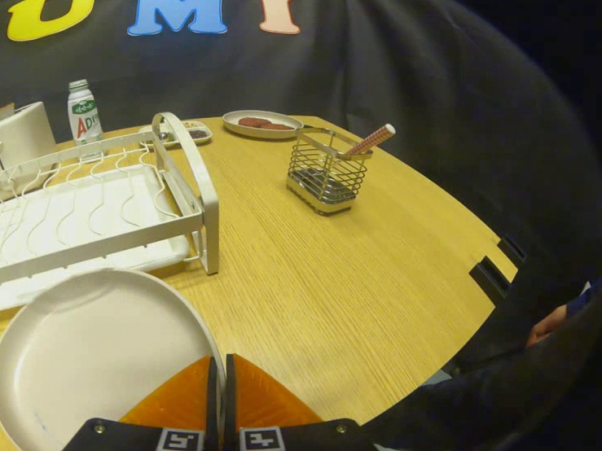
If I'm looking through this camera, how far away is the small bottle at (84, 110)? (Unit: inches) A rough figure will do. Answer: 12 in.
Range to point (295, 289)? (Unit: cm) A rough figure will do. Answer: 24 cm.
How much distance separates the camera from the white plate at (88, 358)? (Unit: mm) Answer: 116 mm.
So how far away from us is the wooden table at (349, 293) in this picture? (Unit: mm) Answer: 246 mm.
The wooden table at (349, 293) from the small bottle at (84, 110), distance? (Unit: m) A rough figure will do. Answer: 0.51 m.
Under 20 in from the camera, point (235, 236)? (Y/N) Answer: Y.
